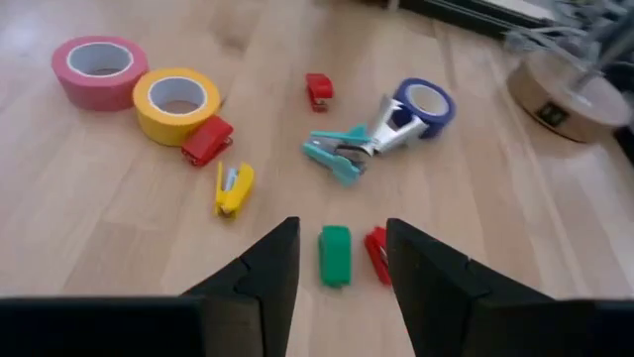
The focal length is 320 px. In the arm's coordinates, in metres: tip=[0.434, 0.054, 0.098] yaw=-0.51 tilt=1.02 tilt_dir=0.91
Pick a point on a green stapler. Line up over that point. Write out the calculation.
Green stapler: pixel (336, 254)
Going straight down, the gripper lands at: (290, 313)
Offset right in the picture: about 0.025 m
Offset up in the picture: about 0.033 m
Picture right, in the arm's axes = (cos(yaw), sin(yaw)) = (cos(-0.51), sin(-0.51)) = (0.873, -0.488)
Picture up, in the arm's axes = (-sin(yaw), cos(yaw)) = (0.488, 0.873)
Move = offset right * picture right + offset up * picture up = 0.025 * (0.873, -0.488) + 0.033 * (0.488, 0.873) = (0.038, 0.017) m
Target = tip + move = (0.434, 0.054) + (0.038, 0.017) = (0.472, 0.071) m
Length of the move = sqrt(0.038^2 + 0.017^2) = 0.042 m
Lined up before moving (within 0.02 m)? 0.042 >= 0.02, so no
